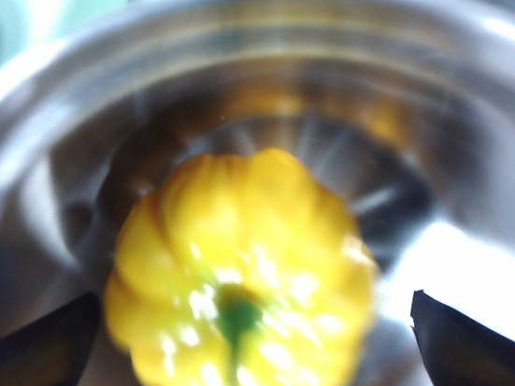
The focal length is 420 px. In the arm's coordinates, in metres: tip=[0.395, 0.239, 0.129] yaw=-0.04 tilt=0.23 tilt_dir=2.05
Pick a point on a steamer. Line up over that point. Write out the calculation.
Steamer: pixel (229, 20)
Going straight down, the gripper lands at: (257, 305)
Offset right in the picture ≈ -0.016 m
Offset up in the picture ≈ 0.088 m
Picture right, in the arm's axes = (cos(yaw), sin(yaw)) = (cos(-0.04), sin(-0.04)) = (0.999, -0.040)
Picture up, in the arm's axes = (-sin(yaw), cos(yaw)) = (0.040, 0.999)
Move = offset right · picture right + offset up · picture up = -0.016 · (0.999, -0.040) + 0.088 · (0.040, 0.999) = (-0.012, 0.089) m
Goal = tip + move = (0.395, 0.239) + (-0.012, 0.089) = (0.383, 0.328) m
Distance to move = √((-0.012)² + 0.089²) = 0.090 m
Lined up before the move (within 0.02 m)? 0.090 ≥ 0.02, so no
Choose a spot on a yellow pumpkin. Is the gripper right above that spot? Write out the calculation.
Yellow pumpkin: pixel (242, 280)
Going straight down, the gripper lands at: (257, 305)
Offset right in the picture ≈ -0.004 m
Offset up in the picture ≈ 0.010 m
Picture right, in the arm's axes = (cos(yaw), sin(yaw)) = (cos(-0.04), sin(-0.04)) = (0.999, -0.040)
Picture up, in the arm's axes = (-sin(yaw), cos(yaw)) = (0.040, 0.999)
Move = offset right · picture right + offset up · picture up = -0.004 · (0.999, -0.040) + 0.010 · (0.040, 0.999) = (-0.004, 0.010) m
Goal = tip + move = (0.395, 0.239) + (-0.004, 0.010) = (0.391, 0.249) m
Distance to move = √((-0.004)² + 0.010²) = 0.011 m
Lined up (within 0.02 m)? 0.011 < 0.02, so yes
